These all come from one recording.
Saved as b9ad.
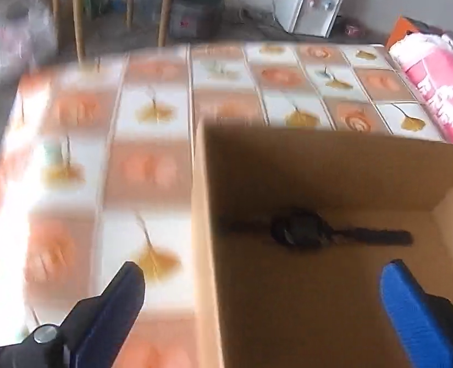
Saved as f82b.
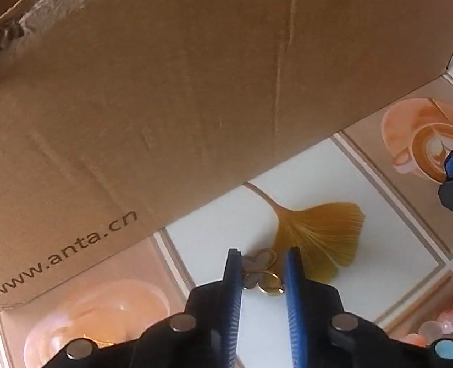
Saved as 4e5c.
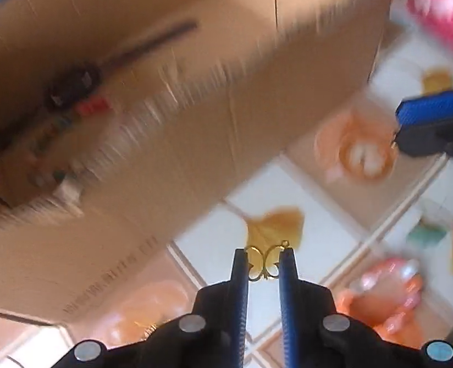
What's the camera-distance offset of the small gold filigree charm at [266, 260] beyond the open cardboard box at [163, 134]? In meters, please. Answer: 0.06 meters
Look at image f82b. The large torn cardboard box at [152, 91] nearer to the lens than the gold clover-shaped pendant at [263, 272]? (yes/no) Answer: Yes
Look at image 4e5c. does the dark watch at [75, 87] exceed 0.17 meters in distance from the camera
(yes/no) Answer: Yes
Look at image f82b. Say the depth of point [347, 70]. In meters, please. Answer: 0.12 meters
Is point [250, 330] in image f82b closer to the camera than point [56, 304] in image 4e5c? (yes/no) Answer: Yes
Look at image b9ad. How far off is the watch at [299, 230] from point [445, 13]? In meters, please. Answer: 2.38 meters
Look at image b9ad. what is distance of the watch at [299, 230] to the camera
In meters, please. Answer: 0.30 meters
